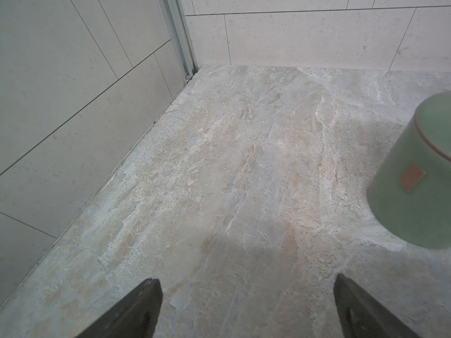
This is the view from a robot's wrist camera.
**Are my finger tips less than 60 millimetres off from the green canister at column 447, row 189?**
No.

